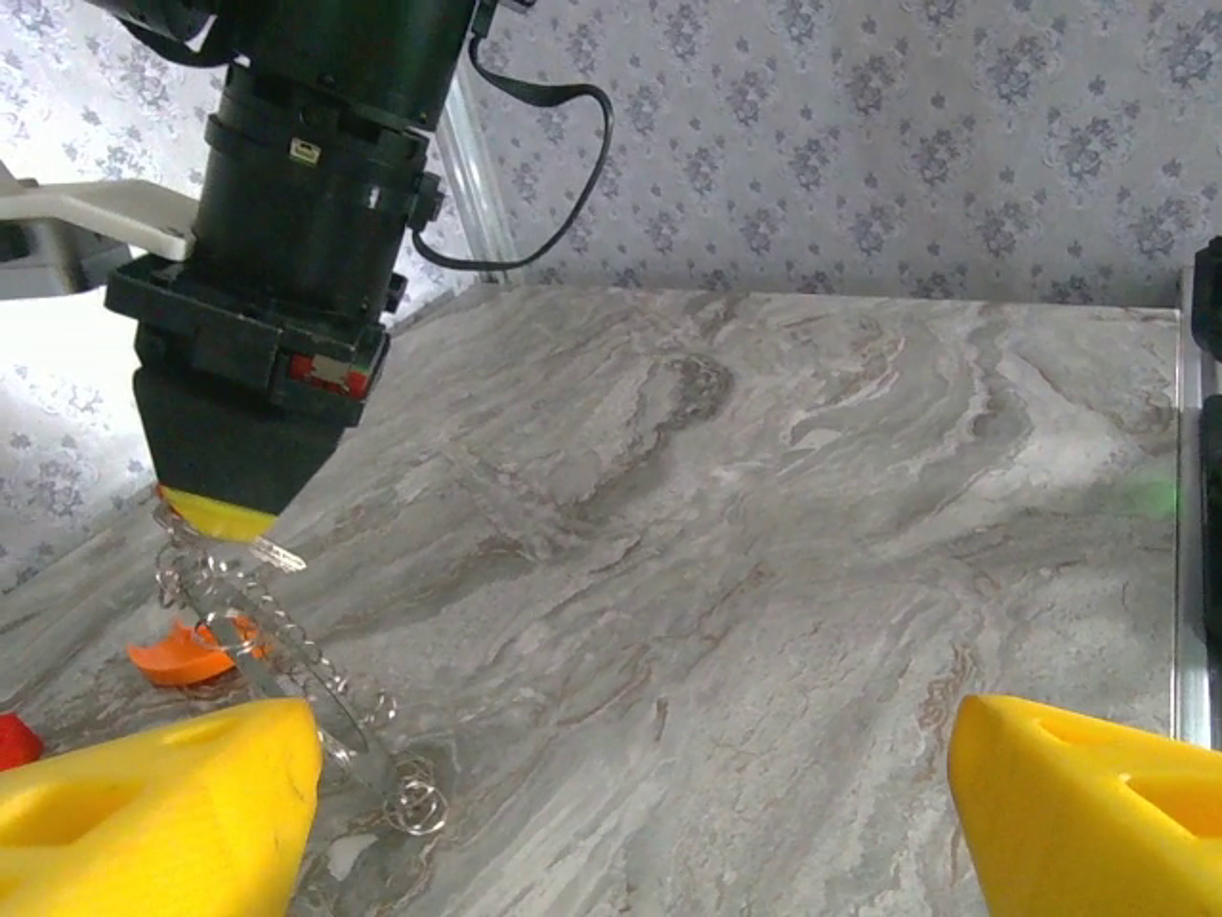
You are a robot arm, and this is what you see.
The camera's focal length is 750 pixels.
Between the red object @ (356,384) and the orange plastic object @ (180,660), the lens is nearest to the red object.
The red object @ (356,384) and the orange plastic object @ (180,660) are 31.0 cm apart.
